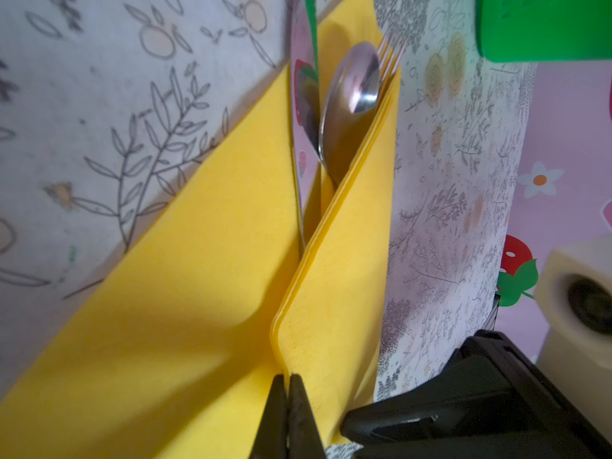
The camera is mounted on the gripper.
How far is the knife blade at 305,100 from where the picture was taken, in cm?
9.8 cm, roughly.
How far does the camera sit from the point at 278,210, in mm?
97 mm or so.
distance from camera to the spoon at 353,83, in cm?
Maybe 9.8 cm.
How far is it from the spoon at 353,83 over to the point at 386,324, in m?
About 0.156 m apart.
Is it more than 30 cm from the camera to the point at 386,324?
No.
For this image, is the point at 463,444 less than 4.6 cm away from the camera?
No.
